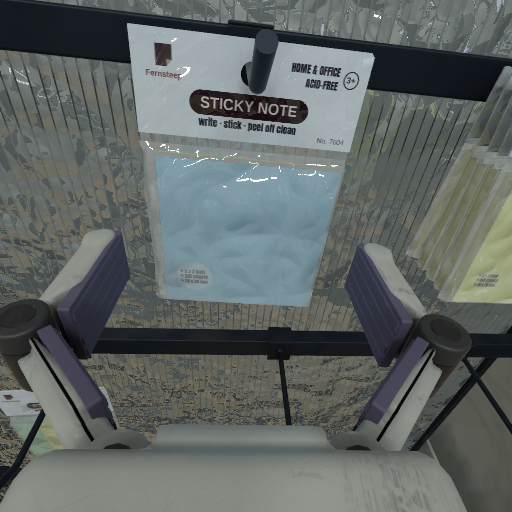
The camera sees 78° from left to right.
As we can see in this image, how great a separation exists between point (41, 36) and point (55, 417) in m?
0.169

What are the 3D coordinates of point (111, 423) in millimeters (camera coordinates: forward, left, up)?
(77, 36, -41)

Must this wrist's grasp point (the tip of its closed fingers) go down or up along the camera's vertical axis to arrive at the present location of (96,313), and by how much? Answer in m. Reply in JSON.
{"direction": "down", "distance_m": 0.018}

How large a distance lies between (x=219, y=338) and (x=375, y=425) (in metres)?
0.223

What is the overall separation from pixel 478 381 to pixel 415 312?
25.4 centimetres

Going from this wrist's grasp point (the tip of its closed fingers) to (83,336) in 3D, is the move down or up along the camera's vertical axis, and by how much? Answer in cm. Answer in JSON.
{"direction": "down", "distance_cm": 2.4}

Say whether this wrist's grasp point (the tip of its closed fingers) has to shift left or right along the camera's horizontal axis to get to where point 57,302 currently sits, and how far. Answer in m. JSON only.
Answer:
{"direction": "left", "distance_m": 0.053}

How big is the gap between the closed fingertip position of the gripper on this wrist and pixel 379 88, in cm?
12.1

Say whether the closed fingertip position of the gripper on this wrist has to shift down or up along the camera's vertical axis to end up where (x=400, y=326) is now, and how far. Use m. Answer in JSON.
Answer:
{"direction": "down", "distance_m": 0.021}

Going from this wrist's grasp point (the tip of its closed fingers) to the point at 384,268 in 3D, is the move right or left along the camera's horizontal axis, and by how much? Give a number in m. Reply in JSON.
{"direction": "right", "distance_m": 0.054}

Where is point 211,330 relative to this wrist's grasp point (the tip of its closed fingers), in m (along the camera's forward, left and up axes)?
(0.159, 0.035, -0.069)

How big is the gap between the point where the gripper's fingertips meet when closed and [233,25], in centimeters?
11.0

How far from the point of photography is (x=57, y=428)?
71mm

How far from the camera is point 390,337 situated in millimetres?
102

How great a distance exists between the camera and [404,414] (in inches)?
3.12

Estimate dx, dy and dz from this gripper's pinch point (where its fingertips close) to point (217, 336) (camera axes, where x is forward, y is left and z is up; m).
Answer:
(0.153, 0.029, -0.073)

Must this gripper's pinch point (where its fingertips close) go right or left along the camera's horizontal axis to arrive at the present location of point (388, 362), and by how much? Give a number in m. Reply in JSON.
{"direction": "right", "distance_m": 0.052}

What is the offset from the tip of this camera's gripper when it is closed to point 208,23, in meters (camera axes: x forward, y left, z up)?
(0.012, 0.016, 0.111)

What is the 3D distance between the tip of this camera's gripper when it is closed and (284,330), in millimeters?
180

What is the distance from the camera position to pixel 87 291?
0.099 meters
